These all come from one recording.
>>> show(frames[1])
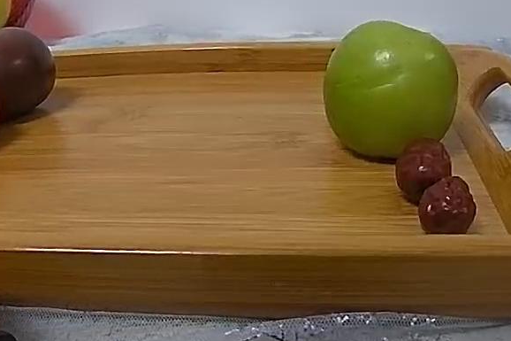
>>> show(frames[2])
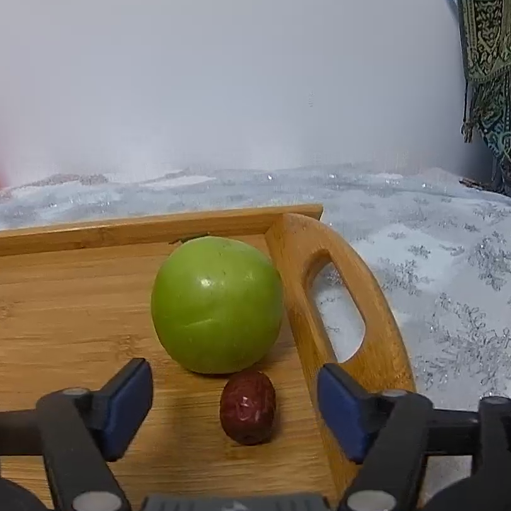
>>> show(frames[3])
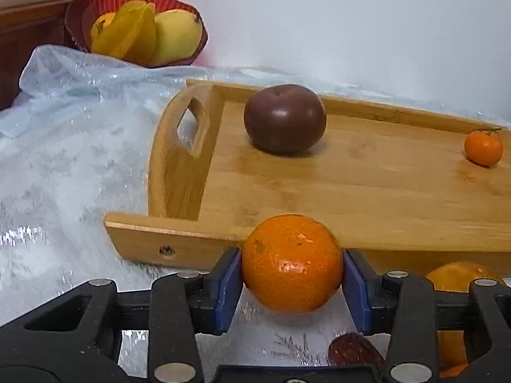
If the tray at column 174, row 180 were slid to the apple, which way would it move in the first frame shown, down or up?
up
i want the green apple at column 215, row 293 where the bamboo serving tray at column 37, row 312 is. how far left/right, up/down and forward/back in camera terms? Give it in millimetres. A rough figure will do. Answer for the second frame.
109 left, then 19 down, then 74 forward
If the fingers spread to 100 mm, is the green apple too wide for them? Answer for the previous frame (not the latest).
no
